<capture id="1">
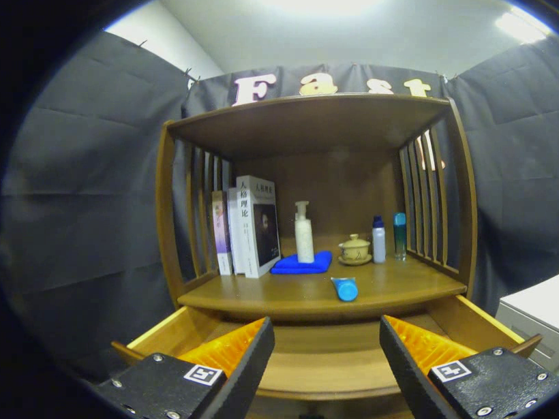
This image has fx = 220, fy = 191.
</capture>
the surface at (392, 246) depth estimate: 61.2 cm.
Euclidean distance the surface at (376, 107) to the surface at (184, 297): 55.1 cm.
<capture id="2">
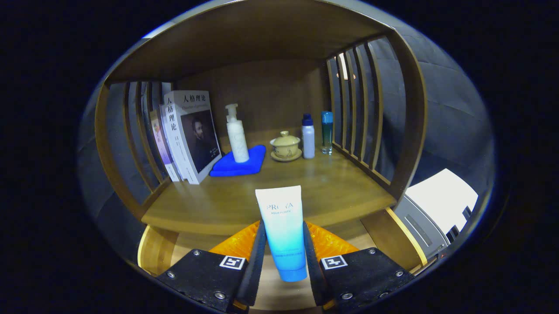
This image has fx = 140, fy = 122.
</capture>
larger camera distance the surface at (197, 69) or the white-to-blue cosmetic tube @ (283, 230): The surface at (197, 69).
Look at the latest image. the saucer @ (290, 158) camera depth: 38.5 cm.
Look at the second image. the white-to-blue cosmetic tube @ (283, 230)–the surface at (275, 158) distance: 28.7 cm.
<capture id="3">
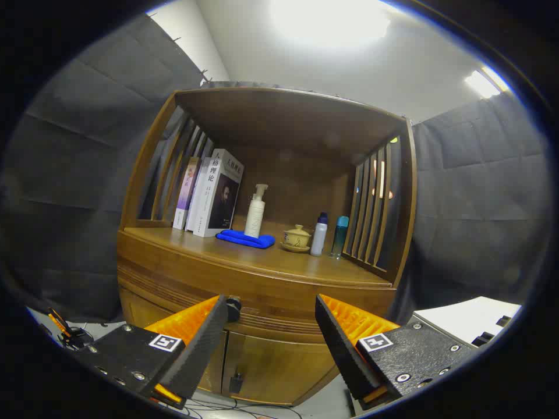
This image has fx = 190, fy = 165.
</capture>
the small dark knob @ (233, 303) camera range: 25.1 cm.
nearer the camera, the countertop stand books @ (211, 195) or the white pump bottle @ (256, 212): The countertop stand books.
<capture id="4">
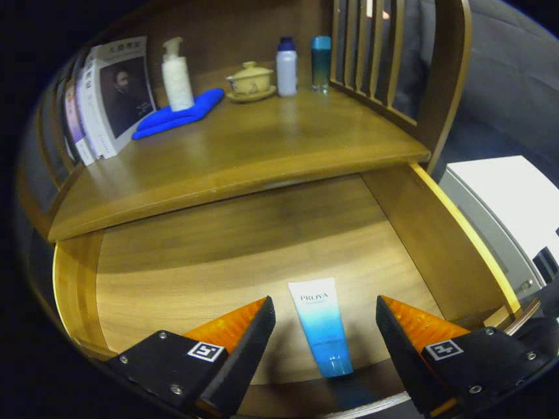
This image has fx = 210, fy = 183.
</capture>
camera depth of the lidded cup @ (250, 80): 28.4 cm.
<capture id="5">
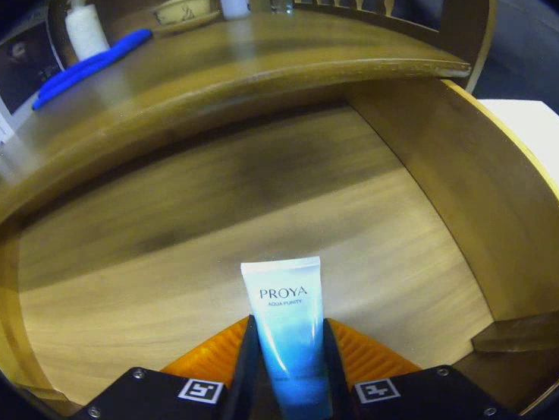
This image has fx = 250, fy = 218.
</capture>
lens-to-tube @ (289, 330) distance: 11.7 cm.
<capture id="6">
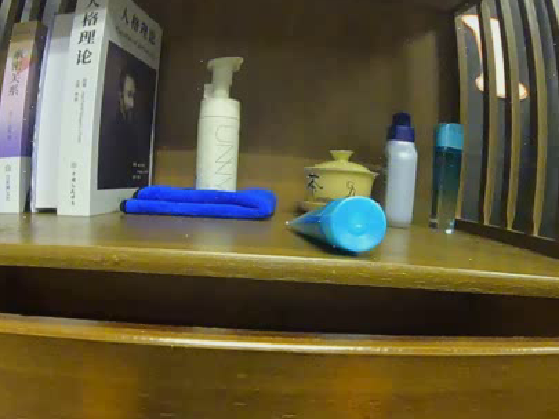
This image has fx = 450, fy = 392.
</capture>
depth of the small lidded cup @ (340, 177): 46.4 cm.
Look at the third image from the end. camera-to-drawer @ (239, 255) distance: 26.0 cm.
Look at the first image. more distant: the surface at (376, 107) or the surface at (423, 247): The surface at (423, 247).
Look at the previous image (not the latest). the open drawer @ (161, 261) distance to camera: 18.5 cm.
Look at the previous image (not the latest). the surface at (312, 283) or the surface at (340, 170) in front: The surface at (312, 283).
